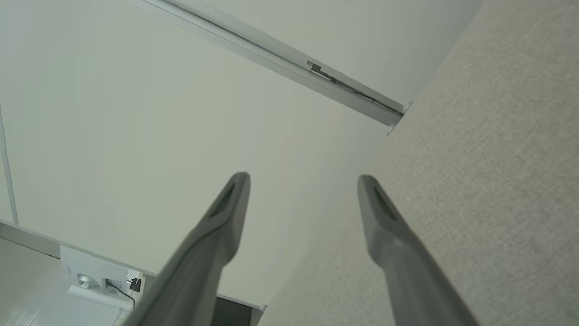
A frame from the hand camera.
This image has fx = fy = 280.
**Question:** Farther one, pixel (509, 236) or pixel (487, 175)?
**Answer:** pixel (487, 175)

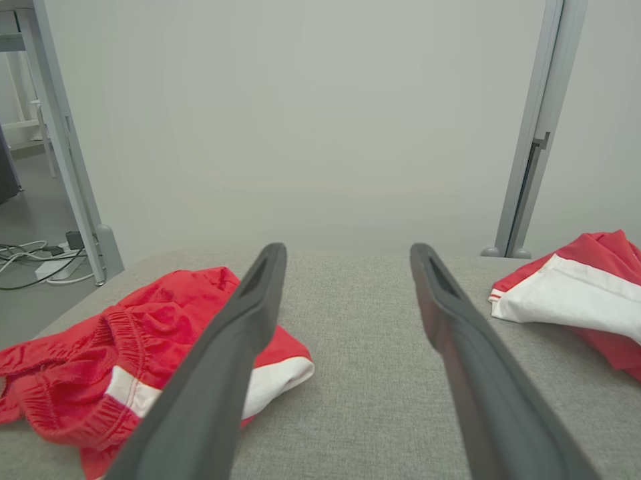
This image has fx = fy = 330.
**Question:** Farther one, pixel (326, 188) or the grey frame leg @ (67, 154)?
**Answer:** grey frame leg @ (67, 154)

